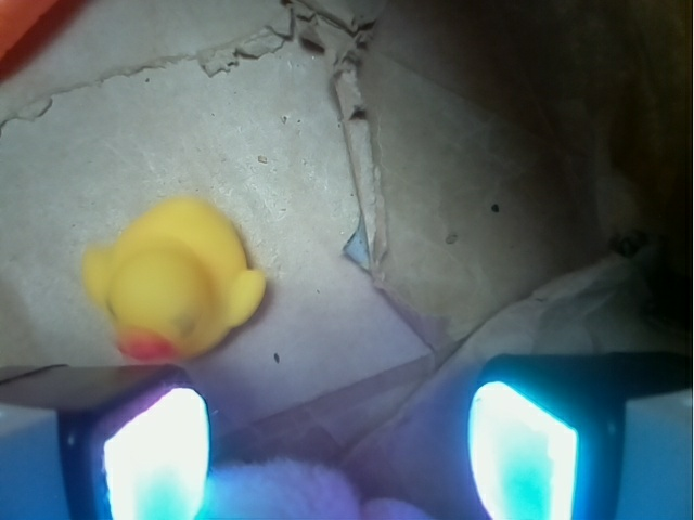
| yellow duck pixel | (175, 280) |
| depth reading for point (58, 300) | 3.1 in |
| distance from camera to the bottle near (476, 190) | not in the image |
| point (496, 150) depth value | 3.7 in |
